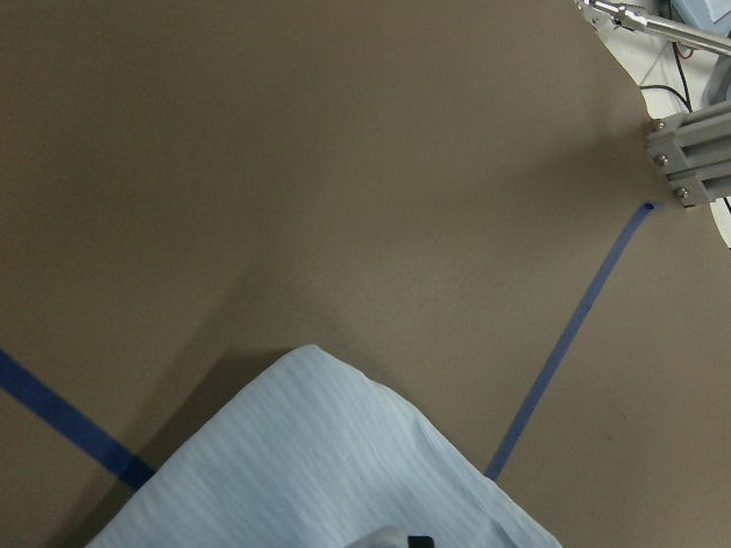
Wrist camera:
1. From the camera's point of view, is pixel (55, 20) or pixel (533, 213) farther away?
pixel (533, 213)
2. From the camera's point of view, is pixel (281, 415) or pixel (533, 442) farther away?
pixel (533, 442)
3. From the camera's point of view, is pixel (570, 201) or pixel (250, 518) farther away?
pixel (570, 201)
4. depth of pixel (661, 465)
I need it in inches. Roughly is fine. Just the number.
15
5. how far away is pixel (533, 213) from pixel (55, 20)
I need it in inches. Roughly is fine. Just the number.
11
